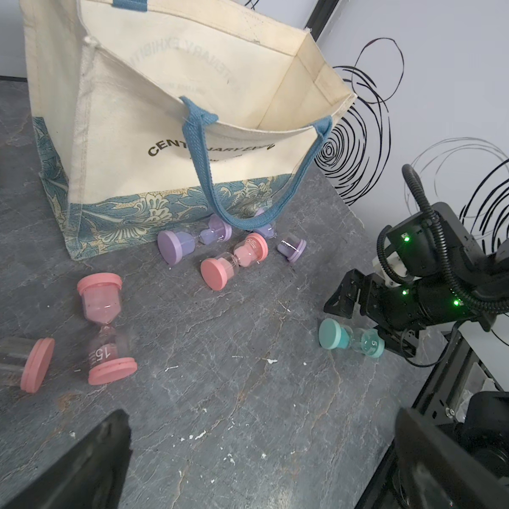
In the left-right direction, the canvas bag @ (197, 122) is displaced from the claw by 5.0 cm left.
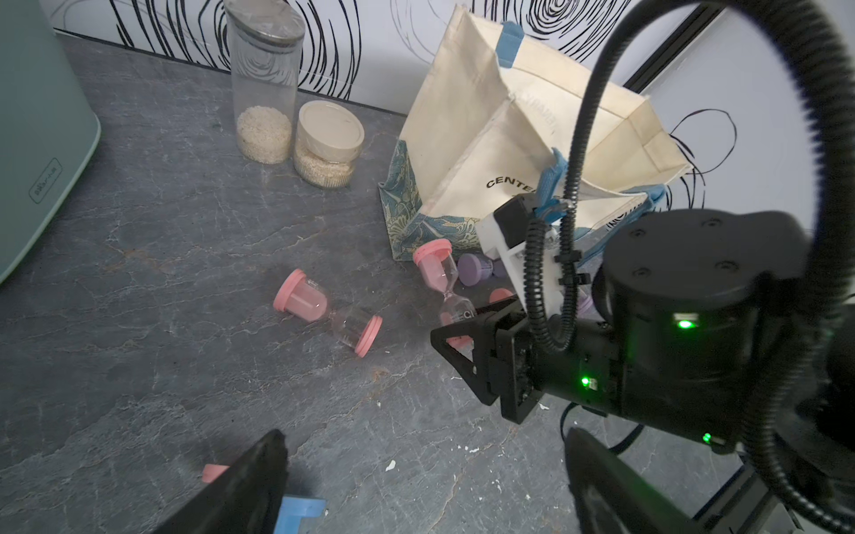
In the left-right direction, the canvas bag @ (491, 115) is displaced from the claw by 5.7 cm right.
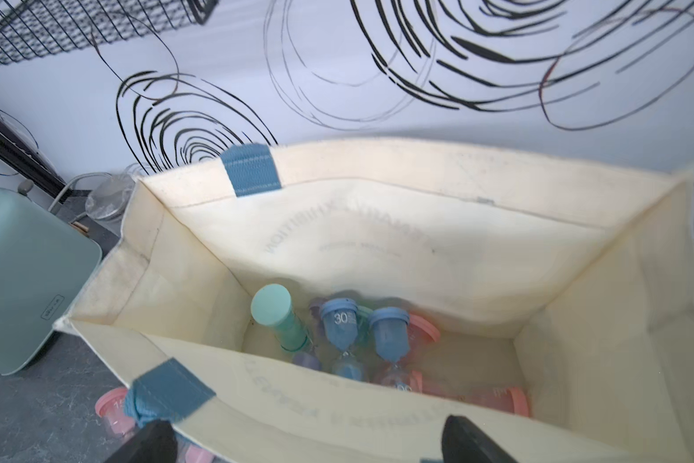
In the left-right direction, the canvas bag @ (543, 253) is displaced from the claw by 15.1 cm right.
